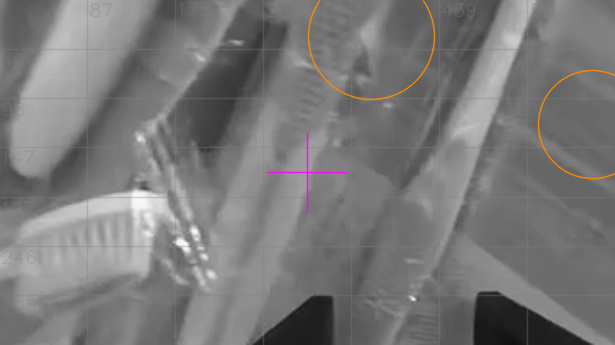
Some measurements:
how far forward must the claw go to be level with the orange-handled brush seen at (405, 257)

0.006 meters

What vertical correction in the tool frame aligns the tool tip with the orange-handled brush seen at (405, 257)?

up: 0.009 meters

